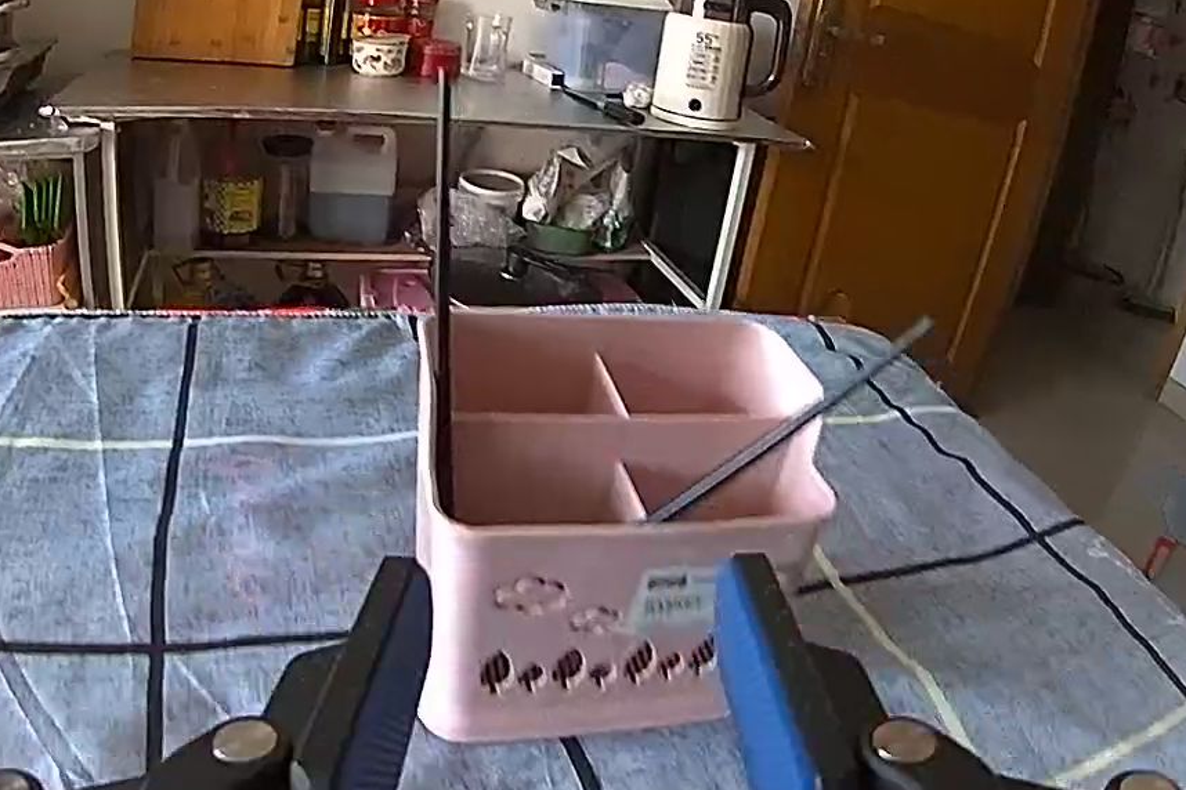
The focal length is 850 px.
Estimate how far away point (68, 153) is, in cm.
99.3
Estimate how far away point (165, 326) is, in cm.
53.1
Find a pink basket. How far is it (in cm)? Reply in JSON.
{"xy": [577, 615], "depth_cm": 28.8}
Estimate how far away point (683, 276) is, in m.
1.587
